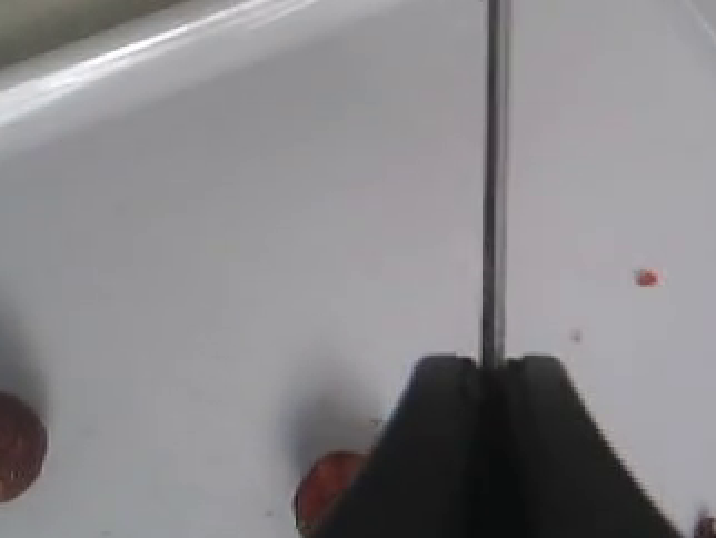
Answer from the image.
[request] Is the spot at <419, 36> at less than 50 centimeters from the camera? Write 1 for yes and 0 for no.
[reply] 1
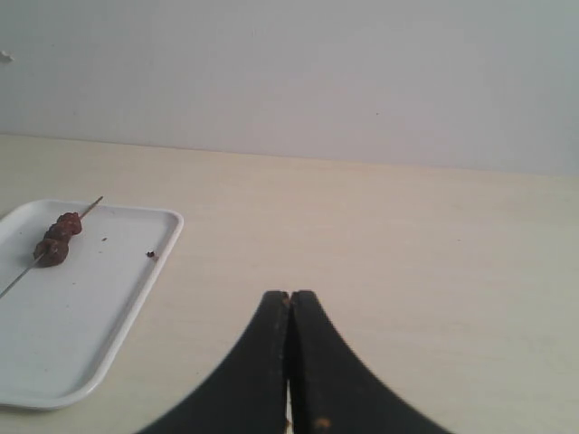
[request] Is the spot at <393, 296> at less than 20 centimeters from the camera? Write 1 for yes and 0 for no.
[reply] 0
